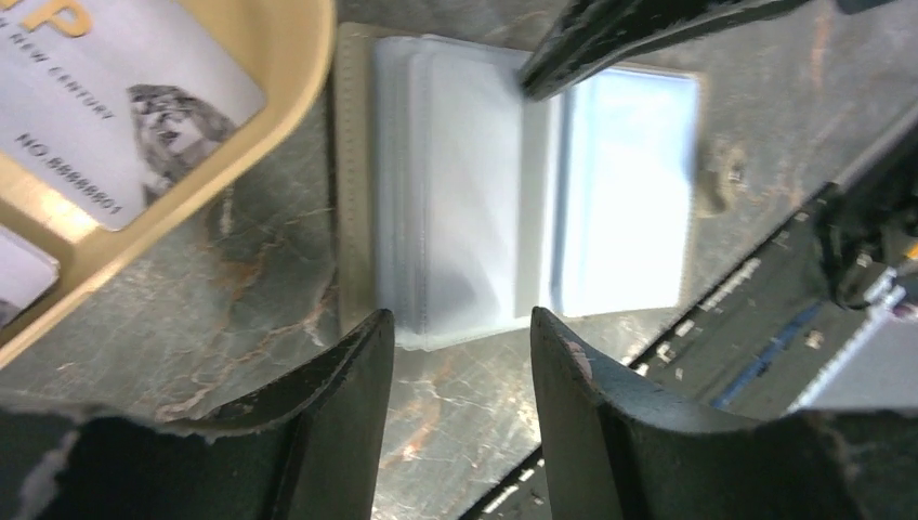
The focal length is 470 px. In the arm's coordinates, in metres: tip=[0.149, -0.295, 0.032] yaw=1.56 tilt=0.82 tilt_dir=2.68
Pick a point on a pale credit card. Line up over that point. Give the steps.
Pale credit card: pixel (129, 96)
Where the gripper would land: (450, 314)
Gap right in the image ≈ -0.084 m
Gap up in the image ≈ 0.065 m
Image right, in the arm's axes = (cos(yaw), sin(yaw)) = (cos(1.56), sin(1.56)) = (0.011, 1.000)
Image up, in the arm's axes = (-sin(yaw), cos(yaw)) = (-1.000, 0.011)
Move = gap right × image right + gap up × image up = -0.084 × (0.011, 1.000) + 0.065 × (-1.000, 0.011) = (-0.066, -0.083) m
Target = tip + move = (0.149, -0.295) + (-0.066, -0.083) = (0.083, -0.378) m
Length of the move = √((-0.066)² + (-0.083)²) = 0.106 m
Already lined up (within 0.02 m)? 0.106 ≥ 0.02, so no
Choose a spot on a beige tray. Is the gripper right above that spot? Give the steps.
Beige tray: pixel (275, 33)
Where the gripper would land: (450, 314)
Gap right in the image ≈ -0.049 m
Gap up in the image ≈ 0.082 m
Image right, in the arm's axes = (cos(yaw), sin(yaw)) = (cos(1.56), sin(1.56)) = (0.011, 1.000)
Image up, in the arm's axes = (-sin(yaw), cos(yaw)) = (-1.000, 0.011)
Move = gap right × image right + gap up × image up = -0.049 × (0.011, 1.000) + 0.082 × (-1.000, 0.011) = (-0.083, -0.048) m
Target = tip + move = (0.149, -0.295) + (-0.083, -0.048) = (0.066, -0.343) m
Length of the move = √((-0.083)² + (-0.048)²) = 0.096 m
Lined up (within 0.02 m)? 0.096 ≥ 0.02, so no
